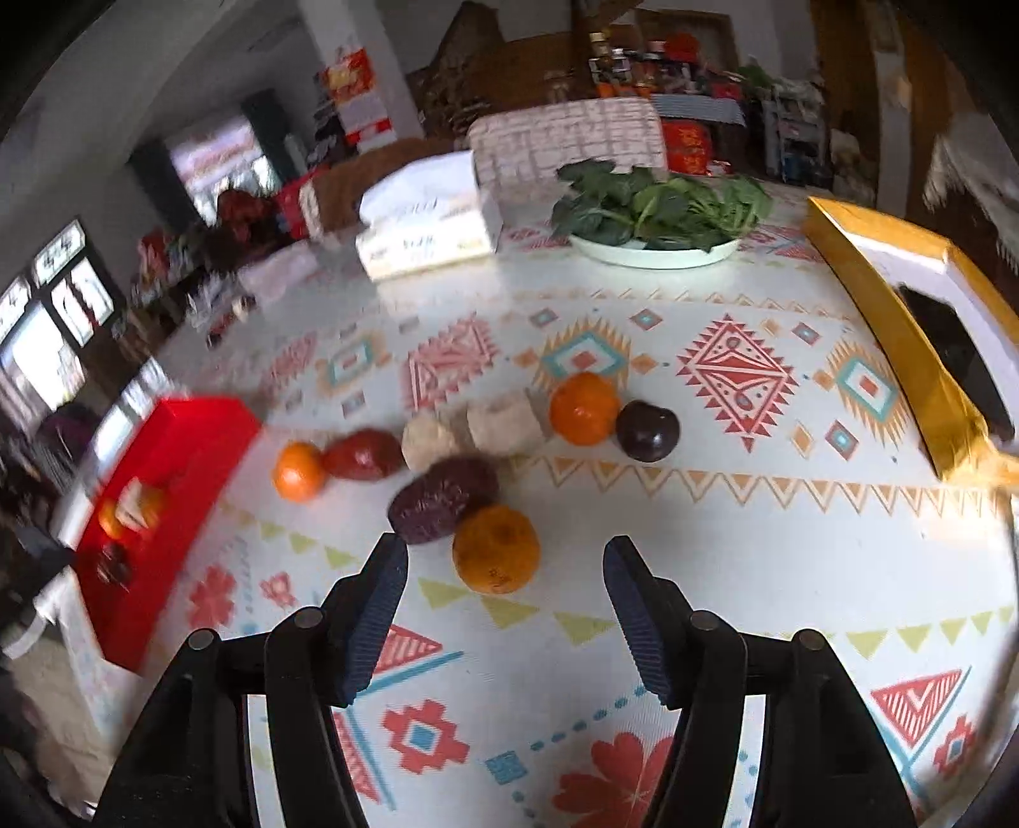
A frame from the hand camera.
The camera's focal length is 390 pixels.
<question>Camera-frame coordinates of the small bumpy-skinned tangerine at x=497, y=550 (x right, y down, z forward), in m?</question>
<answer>[-0.002, 0.038, 0.131]</answer>
